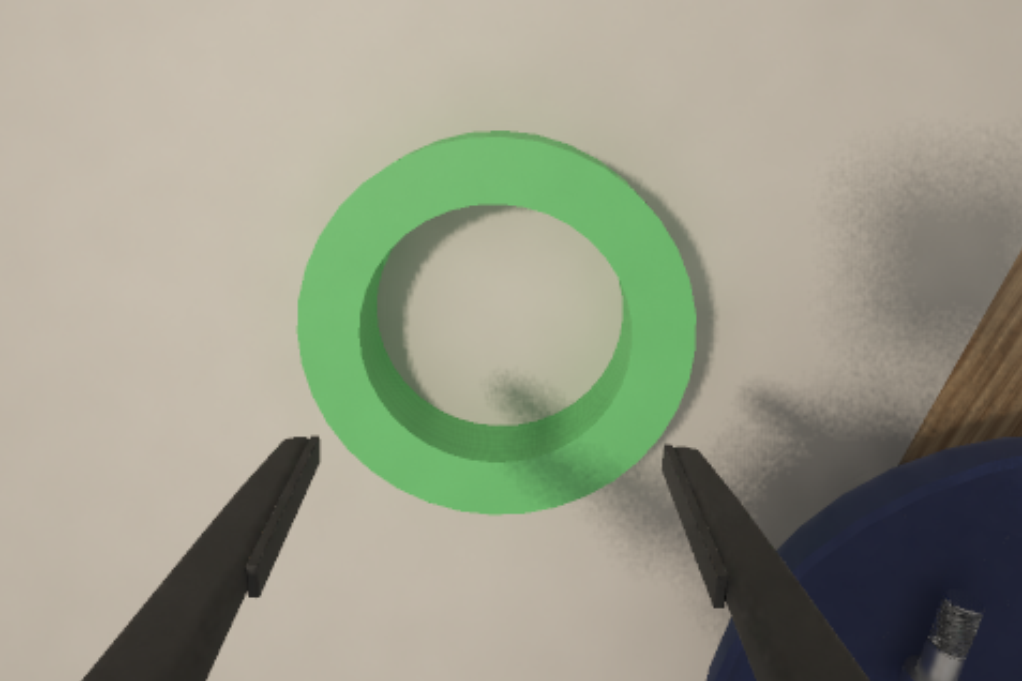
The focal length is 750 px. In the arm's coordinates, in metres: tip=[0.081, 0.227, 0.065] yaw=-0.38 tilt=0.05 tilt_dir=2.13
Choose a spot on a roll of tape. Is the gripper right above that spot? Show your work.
Roll of tape: pixel (444, 440)
Going straight down, the gripper lands at: (508, 312)
Gap right in the picture: about -0.018 m
Gap up in the picture: about -0.035 m
Picture right, in the arm's axes = (cos(yaw), sin(yaw)) = (cos(-0.38), sin(-0.38)) = (0.929, -0.371)
Picture up, in the arm's axes = (-sin(yaw), cos(yaw)) = (0.371, 0.929)
Move = gap right * picture right + gap up * picture up = -0.018 * (0.929, -0.371) + (-0.035) * (0.371, 0.929) = (-0.030, -0.026) m
New position = tip + move = (0.081, 0.227) + (-0.030, -0.026) = (0.051, 0.201) m
Length of the move = sqrt((-0.030)^2 + (-0.026)^2) = 0.040 m
Lined up (within 0.02 m)? 0.040 >= 0.02, so no
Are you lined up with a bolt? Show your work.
Bolt: pixel (941, 660)
Going straight down, the gripper lands at: (508, 312)
Gap right in the picture: about 0.142 m
Gap up in the picture: about -0.106 m
Picture right, in the arm's axes = (cos(yaw), sin(yaw)) = (cos(-0.38), sin(-0.38)) = (0.929, -0.371)
Picture up, in the arm's axes = (-sin(yaw), cos(yaw)) = (0.371, 0.929)
Move = gap right * picture right + gap up * picture up = 0.142 * (0.929, -0.371) + (-0.106) * (0.371, 0.929) = (0.093, -0.151) m
New position = tip + move = (0.081, 0.227) + (0.093, -0.151) = (0.174, 0.076) m
Length of the move = sqrt(0.093^2 + (-0.151)^2) = 0.177 m
Lined up (within 0.02 m)? 0.177 >= 0.02, so no
